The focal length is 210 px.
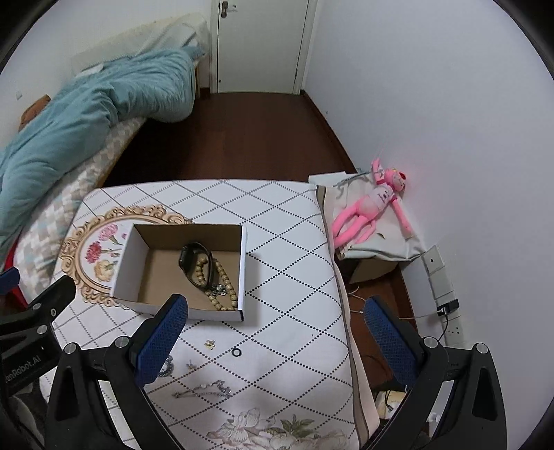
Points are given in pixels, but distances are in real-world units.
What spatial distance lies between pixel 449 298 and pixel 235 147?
4.284 ft

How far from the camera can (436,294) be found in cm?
54.9

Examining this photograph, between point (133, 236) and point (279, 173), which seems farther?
point (279, 173)

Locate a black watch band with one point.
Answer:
[194,267]

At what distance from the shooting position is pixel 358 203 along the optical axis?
75.4cm

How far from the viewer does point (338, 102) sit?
3.839 feet

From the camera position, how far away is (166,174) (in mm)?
1041

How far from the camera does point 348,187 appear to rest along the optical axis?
798 mm

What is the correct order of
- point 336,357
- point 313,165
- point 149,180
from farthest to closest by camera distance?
point 313,165
point 149,180
point 336,357

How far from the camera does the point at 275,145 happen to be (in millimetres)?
1264

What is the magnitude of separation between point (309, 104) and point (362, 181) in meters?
1.333

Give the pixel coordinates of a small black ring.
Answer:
(236, 352)

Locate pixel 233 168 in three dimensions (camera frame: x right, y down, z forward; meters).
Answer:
(-0.228, -0.362, 1.105)

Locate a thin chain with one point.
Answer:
(204, 389)

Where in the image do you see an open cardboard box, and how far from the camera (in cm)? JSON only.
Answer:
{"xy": [128, 263], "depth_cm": 25.1}

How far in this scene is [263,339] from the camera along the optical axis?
0.269 meters

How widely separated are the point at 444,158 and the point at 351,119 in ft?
2.310

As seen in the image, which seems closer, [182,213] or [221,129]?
[182,213]

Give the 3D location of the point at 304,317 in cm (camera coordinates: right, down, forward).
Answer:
(4.2, 11.9, 29.2)

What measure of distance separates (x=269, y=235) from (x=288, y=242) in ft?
0.113

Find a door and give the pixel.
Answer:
(260, 45)

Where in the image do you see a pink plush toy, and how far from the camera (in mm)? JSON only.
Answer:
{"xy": [374, 204], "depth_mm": 711}

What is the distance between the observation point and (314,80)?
1499 millimetres
